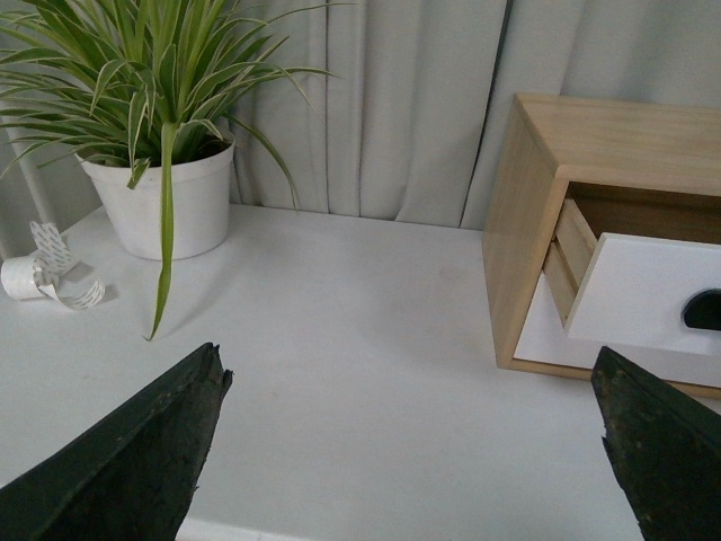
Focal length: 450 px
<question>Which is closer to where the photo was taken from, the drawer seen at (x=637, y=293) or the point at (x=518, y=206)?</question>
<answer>The drawer seen at (x=637, y=293) is closer.</answer>
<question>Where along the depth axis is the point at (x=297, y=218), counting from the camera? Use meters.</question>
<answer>Estimated at 0.689 m.</answer>
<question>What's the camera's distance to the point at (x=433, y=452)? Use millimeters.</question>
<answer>I'd estimate 361 mm.</answer>
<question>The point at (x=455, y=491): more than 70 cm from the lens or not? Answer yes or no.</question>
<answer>no</answer>
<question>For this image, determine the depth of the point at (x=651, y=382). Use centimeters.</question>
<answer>Roughly 8.3 cm.</answer>
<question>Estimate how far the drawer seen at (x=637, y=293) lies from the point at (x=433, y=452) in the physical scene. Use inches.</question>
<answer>7.6 in</answer>
